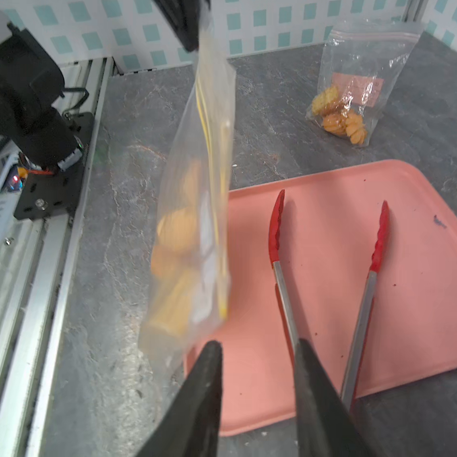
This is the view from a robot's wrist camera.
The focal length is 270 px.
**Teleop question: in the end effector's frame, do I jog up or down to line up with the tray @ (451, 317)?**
down

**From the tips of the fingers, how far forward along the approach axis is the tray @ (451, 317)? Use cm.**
12.1

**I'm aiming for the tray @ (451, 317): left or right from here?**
right

